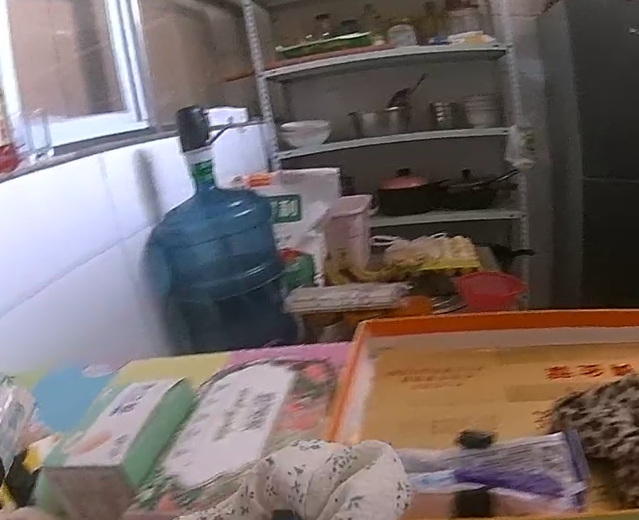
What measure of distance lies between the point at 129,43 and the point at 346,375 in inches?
48.96

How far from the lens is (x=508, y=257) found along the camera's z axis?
196.9cm

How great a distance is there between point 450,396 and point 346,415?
3.14 inches

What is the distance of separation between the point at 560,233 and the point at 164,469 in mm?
2137

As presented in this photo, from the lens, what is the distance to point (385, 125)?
202.9 centimetres

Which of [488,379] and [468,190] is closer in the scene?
[488,379]

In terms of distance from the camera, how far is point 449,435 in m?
0.29

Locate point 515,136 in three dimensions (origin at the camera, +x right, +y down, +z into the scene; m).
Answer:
(0.739, -0.518, 1.773)

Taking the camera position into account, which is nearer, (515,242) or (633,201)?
(633,201)

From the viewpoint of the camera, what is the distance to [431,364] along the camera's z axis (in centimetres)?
38.4

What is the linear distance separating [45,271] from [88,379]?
1.075 ft

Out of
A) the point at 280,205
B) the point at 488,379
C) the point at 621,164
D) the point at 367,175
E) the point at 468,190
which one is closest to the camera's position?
the point at 488,379

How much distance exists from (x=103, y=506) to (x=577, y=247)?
6.323 feet

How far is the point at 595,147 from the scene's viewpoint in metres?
1.59

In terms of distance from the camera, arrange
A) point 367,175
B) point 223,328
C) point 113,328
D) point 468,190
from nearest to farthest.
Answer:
point 113,328, point 223,328, point 468,190, point 367,175

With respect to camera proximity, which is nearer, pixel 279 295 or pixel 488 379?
pixel 488 379

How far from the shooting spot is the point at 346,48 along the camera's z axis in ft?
6.16

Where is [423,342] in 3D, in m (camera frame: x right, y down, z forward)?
(0.088, 0.068, 0.402)

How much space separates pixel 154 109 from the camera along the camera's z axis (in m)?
1.27

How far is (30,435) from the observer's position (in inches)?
13.18

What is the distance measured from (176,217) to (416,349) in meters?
0.79

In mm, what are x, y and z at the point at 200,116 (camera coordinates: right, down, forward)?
(-255, -324, 1024)

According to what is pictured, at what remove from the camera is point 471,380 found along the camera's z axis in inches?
13.76
